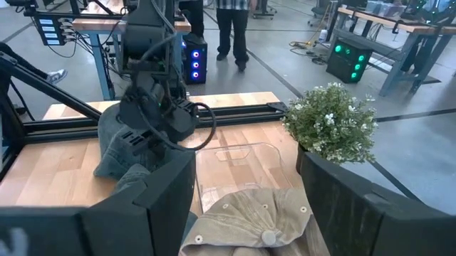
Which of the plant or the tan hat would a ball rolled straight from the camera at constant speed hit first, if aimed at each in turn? the tan hat
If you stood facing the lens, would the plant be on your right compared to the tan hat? no
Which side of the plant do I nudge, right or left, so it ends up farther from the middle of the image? left
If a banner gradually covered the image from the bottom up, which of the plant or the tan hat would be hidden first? the tan hat
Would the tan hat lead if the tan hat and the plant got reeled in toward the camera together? yes
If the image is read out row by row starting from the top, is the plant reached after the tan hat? no
